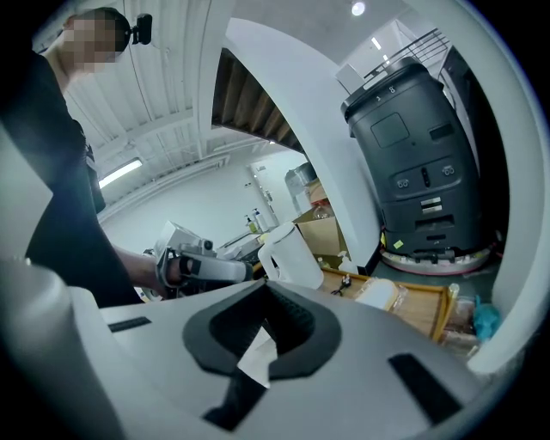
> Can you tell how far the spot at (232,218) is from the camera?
128.0in
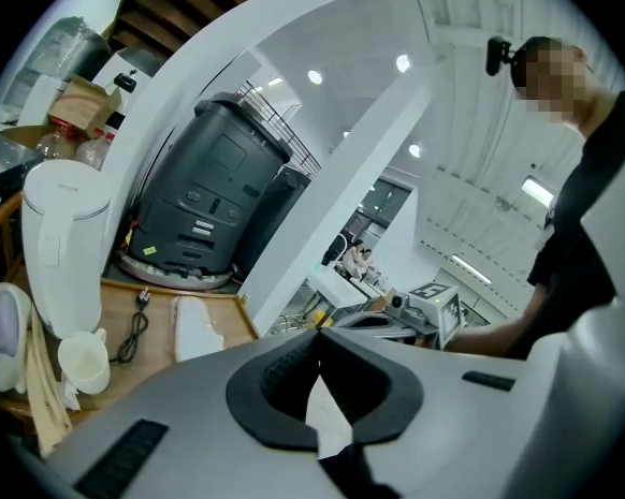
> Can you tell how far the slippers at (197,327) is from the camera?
12.4in
